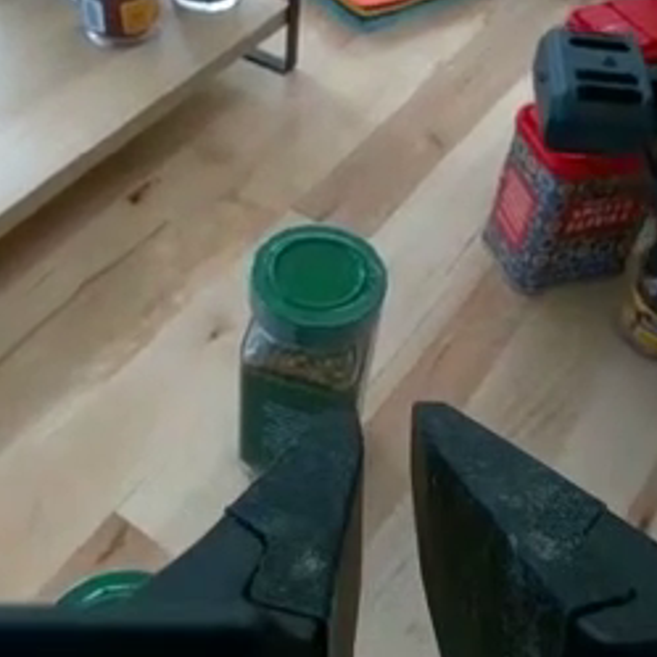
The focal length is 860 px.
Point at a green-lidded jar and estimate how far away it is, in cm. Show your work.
Location: (315, 346)
Endpoints: (244, 341), (367, 355)
Size in pixels = √((367 − 244)² + (355 − 341)²) = 124 px
True size ≈ 4.2 cm
Depth = focal length × true size / size in pixels = 860 × 4.2 / 124 = 29.1 cm
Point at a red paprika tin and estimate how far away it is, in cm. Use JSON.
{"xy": [579, 209], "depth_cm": 38.0}
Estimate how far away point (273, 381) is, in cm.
29.6
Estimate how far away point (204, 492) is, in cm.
34.2
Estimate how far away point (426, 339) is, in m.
0.398
